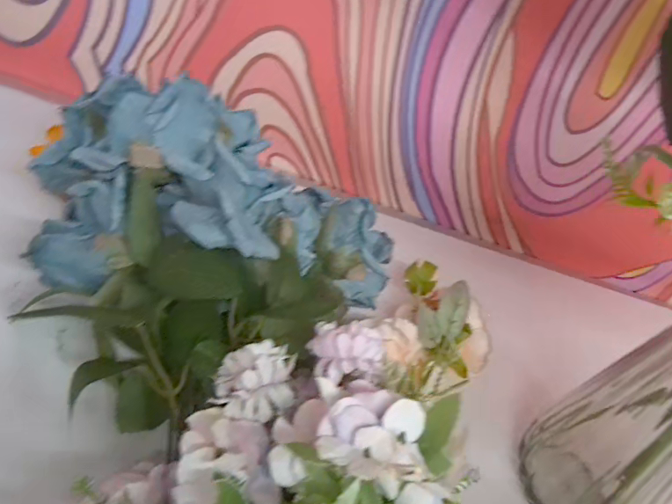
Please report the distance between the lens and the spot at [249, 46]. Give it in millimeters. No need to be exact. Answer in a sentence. It's about 525 millimeters away.
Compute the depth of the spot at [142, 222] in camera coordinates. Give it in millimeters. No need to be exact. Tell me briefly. Estimated at 352 millimeters.
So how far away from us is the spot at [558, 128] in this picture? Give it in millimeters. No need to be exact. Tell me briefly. Approximately 583 millimeters.
